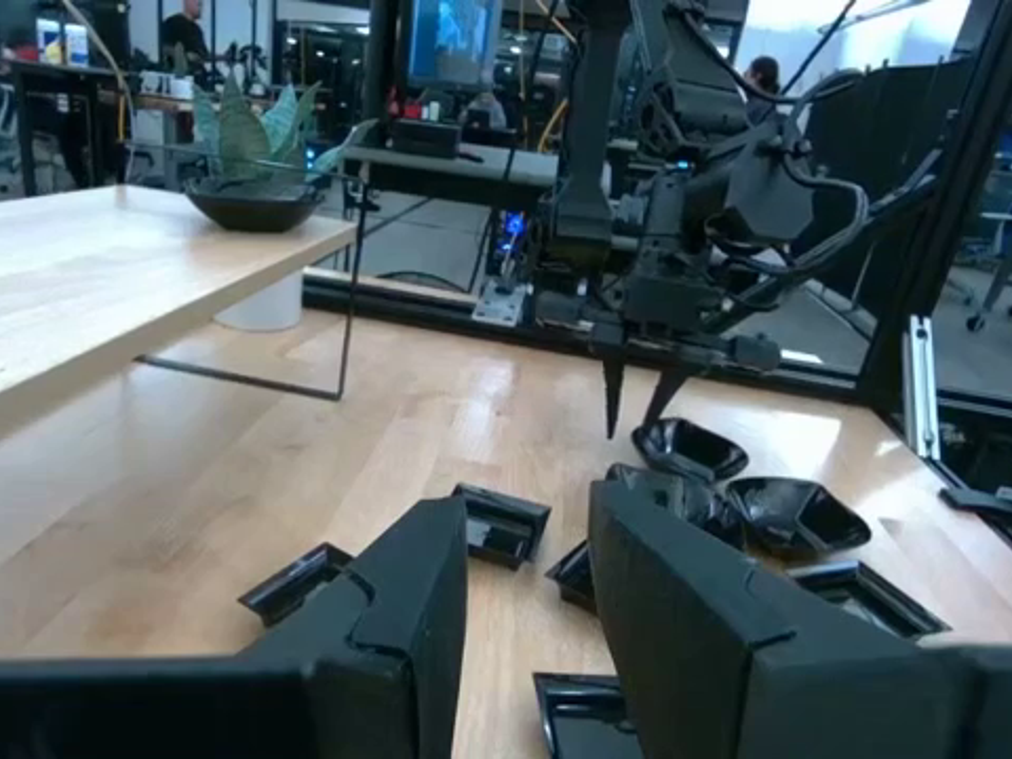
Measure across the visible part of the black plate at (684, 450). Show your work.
Actual span: about 8.6 cm
Edge pixels: (632, 438), (747, 458)
Span in pixels = sqrt((747 - 632)^2 + (458 - 438)^2) = 117 px
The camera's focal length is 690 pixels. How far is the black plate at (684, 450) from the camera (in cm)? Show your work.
Distance = focal length * actual span / span in pixels = 690 * 8.6 / 117 = 50.7 cm
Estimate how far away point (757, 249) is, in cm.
44.6
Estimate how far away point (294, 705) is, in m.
0.04
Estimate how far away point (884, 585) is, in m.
0.40
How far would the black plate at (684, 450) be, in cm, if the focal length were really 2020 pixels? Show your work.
Distance = focal length * actual span / span in pixels = 2020 * 8.6 / 117 = 148.5 cm
